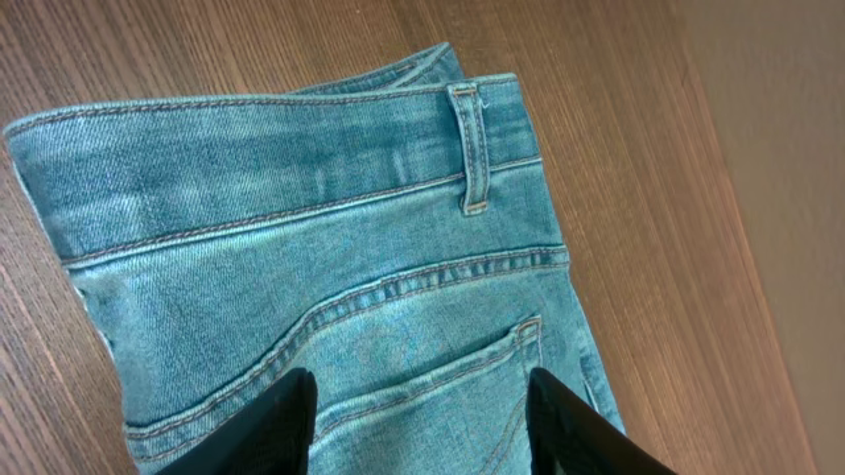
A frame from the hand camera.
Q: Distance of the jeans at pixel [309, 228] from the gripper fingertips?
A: About 0.105m straight-line.
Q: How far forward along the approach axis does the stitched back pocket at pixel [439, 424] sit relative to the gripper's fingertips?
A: Close to 0.073m.
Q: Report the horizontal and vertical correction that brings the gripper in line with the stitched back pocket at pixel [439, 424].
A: Adjust 0.008m right and 0.097m down.
